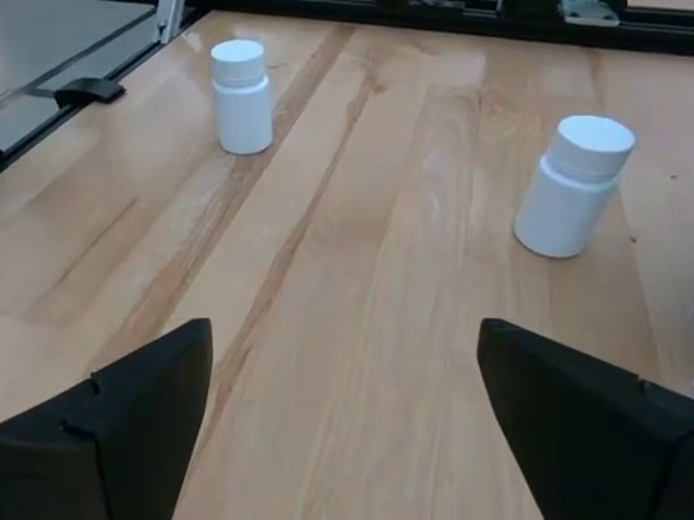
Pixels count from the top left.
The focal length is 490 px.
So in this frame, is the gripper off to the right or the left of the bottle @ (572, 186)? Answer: Left
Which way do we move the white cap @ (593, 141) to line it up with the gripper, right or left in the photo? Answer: Left
